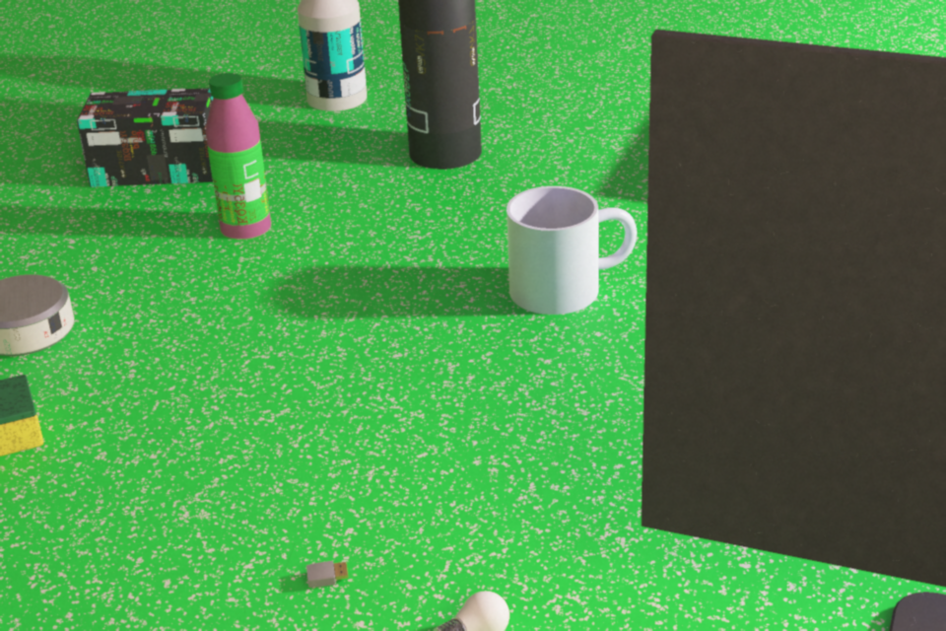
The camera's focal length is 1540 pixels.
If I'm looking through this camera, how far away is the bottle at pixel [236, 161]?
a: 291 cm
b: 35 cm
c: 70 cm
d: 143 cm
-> d
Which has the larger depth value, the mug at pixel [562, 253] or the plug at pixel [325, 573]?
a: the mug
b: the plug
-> a
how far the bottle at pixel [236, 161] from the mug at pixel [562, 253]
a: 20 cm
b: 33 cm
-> b
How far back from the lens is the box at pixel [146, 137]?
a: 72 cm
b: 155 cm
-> b
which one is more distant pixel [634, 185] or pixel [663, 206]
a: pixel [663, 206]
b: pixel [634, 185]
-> b
